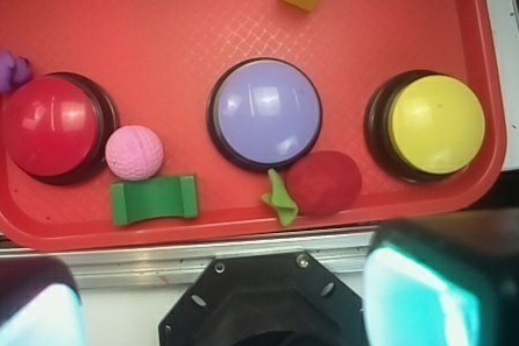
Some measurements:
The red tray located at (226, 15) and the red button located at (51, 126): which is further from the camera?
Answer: It's the red tray.
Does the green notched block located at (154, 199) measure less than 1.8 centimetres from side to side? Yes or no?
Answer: no
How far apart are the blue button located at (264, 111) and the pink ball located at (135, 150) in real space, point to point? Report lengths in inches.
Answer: It's about 3.6 inches.
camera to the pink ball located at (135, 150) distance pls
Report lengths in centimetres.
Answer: About 26.1 centimetres from the camera.
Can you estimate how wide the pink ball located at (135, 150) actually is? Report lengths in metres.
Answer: About 0.040 metres, judging by the image.
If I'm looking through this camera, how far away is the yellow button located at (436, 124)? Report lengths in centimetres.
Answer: Roughly 25.9 centimetres from the viewpoint.
